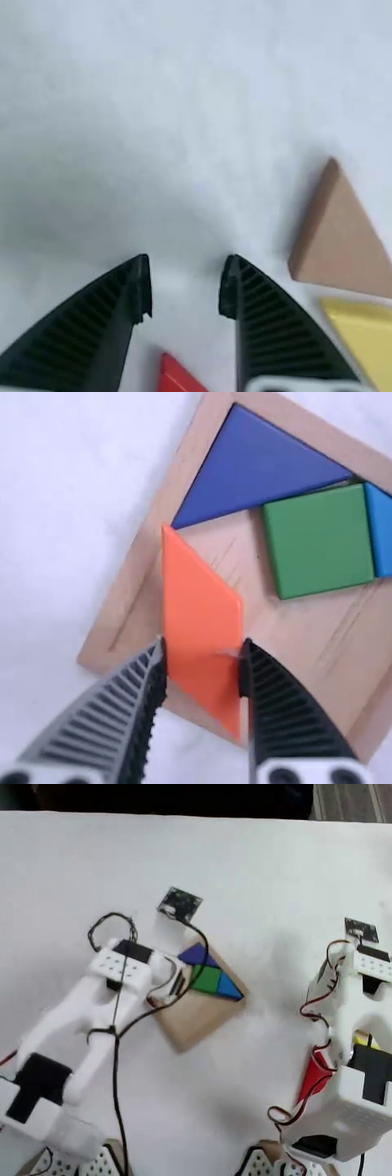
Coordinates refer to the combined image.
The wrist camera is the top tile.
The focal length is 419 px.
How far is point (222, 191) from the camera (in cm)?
11.1
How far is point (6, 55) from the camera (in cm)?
9.8
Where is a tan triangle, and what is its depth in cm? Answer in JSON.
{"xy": [343, 237], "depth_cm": 10.6}
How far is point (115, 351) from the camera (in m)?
0.100
